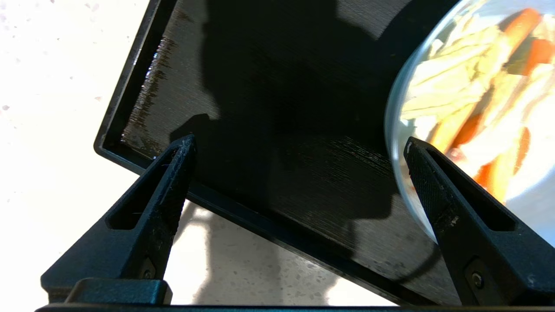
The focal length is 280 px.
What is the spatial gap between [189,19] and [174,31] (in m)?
0.010

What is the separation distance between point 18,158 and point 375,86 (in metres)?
0.220

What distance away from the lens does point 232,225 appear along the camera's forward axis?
18.0cm

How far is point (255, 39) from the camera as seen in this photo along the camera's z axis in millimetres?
154

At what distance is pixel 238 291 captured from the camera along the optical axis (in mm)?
193

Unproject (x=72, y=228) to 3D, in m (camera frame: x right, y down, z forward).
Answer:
(-0.135, 0.045, 0.184)

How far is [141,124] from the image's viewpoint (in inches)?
6.55

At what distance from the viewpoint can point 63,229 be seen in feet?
0.605

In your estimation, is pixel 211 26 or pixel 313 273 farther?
pixel 313 273

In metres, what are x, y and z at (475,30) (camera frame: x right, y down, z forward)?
(0.091, -0.060, 0.129)

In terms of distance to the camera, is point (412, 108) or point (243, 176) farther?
point (243, 176)

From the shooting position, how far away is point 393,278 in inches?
7.39

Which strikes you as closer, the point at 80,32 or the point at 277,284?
the point at 80,32

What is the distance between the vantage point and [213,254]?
0.609 feet

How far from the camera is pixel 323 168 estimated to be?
0.170m

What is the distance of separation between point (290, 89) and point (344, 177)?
0.203 feet

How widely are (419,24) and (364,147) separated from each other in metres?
0.072

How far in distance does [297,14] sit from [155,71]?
85 millimetres

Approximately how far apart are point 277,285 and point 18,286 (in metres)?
0.175

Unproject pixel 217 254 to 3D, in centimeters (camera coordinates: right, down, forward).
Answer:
(-4.0, 6.2, 18.6)

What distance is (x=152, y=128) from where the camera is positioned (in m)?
0.167
